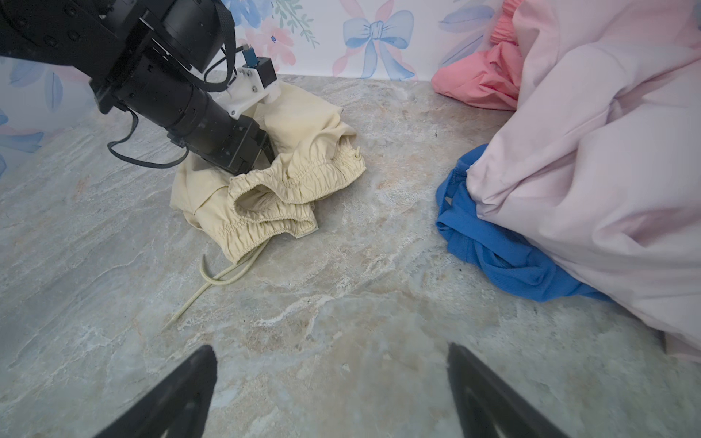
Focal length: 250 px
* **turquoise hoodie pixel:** not in the image
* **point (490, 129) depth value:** 42 cm
